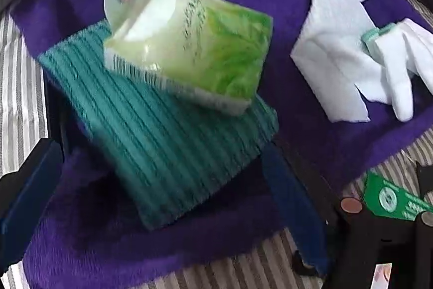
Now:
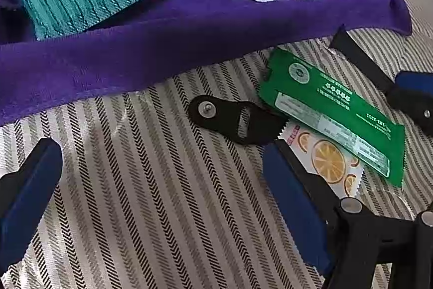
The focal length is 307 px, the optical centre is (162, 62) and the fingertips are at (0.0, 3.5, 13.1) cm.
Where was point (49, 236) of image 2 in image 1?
out of view
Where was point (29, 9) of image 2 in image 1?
[126, 187]
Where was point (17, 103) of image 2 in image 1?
[125, 282]
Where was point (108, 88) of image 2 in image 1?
[219, 256]
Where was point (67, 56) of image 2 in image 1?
[180, 244]
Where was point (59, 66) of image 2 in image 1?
[170, 256]
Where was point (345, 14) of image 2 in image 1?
[428, 118]
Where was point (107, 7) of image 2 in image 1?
[217, 178]
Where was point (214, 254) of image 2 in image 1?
out of view
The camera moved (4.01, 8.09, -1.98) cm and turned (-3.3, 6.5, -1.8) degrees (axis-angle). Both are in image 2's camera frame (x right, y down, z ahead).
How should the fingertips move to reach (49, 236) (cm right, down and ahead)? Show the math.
Same point in image 1: out of view, so can't triangulate
Depth by eye ≈ 12.2 cm
Right of the camera ≈ -5.4 cm
Down from the camera ≈ 8.3 cm
From the fingertips = (right, down, depth) − fingertips = (-5.4, 8.3, 12.2) − (0.0, 3.5, 13.1) = (-5.4, 4.8, -0.9) cm
Between the fingers? no
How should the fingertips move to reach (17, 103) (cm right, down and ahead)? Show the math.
Same point in image 1: (125, 282)
Lens distortion: too large to triangulate
Depth by eye ≈ 14.7 cm
Right of the camera ≈ -7.6 cm
Down from the camera ≈ 2.1 cm
From the fingertips = (right, down, depth) − fingertips = (-7.6, 2.1, 14.7) − (0.0, 3.5, 13.1) = (-7.6, -1.4, 1.6) cm
Between the fingers? no
